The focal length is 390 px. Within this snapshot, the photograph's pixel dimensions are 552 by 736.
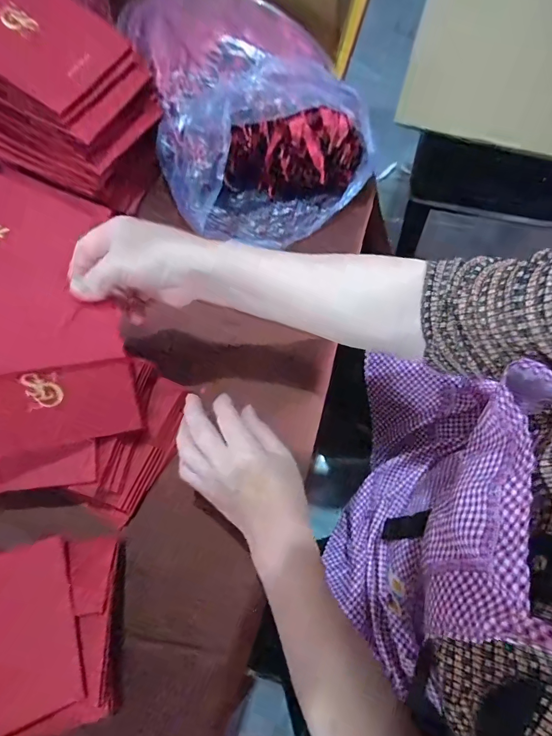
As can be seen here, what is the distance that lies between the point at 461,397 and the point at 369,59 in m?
1.456

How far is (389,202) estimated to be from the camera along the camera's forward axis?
121.9 centimetres

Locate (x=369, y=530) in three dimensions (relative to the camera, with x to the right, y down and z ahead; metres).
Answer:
(0.119, 0.207, 0.452)

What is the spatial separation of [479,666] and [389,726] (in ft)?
0.306

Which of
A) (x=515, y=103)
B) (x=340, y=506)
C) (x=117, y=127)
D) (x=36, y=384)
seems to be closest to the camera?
(x=36, y=384)

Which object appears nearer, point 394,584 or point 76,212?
point 394,584

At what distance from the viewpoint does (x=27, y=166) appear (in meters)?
0.537

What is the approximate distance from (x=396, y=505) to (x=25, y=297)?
553 mm

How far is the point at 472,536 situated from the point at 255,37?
0.587m

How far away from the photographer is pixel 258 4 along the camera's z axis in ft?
1.800

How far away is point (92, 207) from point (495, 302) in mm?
490

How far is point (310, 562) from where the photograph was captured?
0.295 metres

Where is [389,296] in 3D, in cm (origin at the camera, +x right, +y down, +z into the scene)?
(10.1, -5.9, 34.0)

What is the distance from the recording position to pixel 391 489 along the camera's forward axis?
1.535 feet

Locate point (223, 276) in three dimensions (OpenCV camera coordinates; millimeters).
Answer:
(-41, -72, 339)

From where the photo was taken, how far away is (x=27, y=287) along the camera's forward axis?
0.553 meters

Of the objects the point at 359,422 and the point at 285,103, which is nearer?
the point at 285,103

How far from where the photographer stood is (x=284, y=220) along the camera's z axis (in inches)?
21.20

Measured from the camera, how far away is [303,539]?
298 millimetres

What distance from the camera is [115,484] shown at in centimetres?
37.9

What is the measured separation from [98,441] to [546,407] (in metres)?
0.374

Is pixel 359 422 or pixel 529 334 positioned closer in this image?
pixel 529 334

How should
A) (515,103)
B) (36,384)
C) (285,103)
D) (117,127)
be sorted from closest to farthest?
(36,384) → (285,103) → (117,127) → (515,103)
